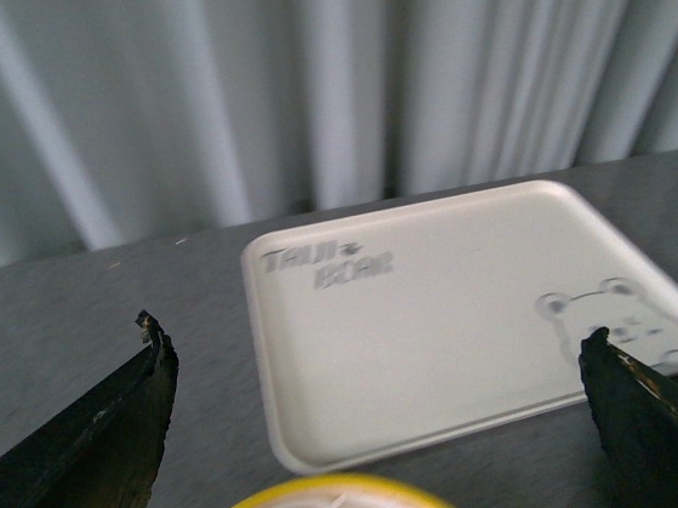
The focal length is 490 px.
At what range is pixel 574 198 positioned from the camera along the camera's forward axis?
58.7 cm

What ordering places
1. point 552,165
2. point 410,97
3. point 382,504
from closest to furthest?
point 382,504, point 410,97, point 552,165

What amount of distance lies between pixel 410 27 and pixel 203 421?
0.422 meters

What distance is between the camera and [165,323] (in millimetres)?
468

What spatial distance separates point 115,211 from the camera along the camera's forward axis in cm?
53.2

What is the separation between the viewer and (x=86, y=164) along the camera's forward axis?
484mm

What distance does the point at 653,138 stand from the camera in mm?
660

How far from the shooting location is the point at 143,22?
42.8 centimetres

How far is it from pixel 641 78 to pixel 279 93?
0.428m

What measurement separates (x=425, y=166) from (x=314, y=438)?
0.361 meters

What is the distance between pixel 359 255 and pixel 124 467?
18.25 inches

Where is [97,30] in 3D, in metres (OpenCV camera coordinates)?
(-0.215, -0.198, 0.423)

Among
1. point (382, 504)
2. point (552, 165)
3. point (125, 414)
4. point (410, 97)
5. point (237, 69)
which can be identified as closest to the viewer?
point (125, 414)

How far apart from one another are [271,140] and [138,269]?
205 millimetres

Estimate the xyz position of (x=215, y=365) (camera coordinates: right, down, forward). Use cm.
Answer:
(-10.8, 9.7, 42.0)

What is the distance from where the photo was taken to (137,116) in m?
0.490

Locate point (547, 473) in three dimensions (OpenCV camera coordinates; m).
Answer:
(0.145, 0.152, 0.336)

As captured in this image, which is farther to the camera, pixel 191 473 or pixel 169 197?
pixel 169 197

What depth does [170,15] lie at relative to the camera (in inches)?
16.67

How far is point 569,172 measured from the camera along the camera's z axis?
64.7cm

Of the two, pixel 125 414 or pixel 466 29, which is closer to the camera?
pixel 125 414

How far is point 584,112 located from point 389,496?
0.515 meters

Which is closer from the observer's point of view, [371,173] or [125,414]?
[125,414]
